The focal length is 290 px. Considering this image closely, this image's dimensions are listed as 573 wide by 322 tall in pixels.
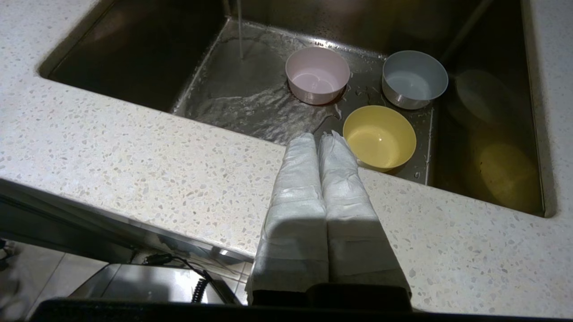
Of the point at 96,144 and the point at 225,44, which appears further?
the point at 225,44

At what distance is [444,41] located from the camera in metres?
0.48

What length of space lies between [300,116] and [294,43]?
0.17 meters

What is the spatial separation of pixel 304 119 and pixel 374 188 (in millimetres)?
277

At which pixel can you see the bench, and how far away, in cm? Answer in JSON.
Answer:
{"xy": [134, 152], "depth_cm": 23.3}

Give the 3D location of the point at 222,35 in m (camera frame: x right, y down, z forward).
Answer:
(-0.129, -0.248, 0.564)

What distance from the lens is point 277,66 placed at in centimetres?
52.9

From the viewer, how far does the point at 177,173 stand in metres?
0.23

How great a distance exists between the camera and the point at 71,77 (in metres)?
0.32

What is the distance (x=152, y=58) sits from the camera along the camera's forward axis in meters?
0.42

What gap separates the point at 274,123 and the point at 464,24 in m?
0.34

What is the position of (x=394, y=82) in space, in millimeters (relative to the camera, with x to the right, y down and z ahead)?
(188, -141, 507)

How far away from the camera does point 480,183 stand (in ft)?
1.06

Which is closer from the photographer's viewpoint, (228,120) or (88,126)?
(88,126)

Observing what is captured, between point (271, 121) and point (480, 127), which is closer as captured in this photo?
point (480, 127)

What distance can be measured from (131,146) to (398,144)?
13.98 inches

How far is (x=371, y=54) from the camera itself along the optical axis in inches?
21.36

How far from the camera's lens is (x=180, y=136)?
0.788ft
